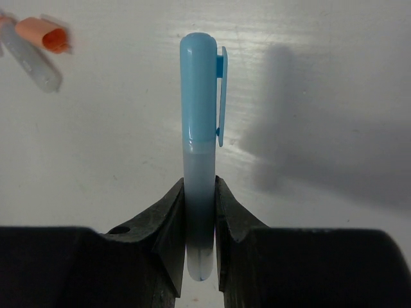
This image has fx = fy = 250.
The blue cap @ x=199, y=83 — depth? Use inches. The blue cap @ x=199, y=83 sits about 3.6 in away.
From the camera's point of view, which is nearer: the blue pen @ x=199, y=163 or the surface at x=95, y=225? Should be the blue pen @ x=199, y=163.
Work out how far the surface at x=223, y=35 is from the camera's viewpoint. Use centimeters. 15.5 cm from the camera.
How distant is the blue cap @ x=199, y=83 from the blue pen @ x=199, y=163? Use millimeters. They're about 32 mm apart.
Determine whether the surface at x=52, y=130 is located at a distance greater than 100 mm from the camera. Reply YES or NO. YES
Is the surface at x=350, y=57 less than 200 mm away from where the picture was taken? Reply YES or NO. YES
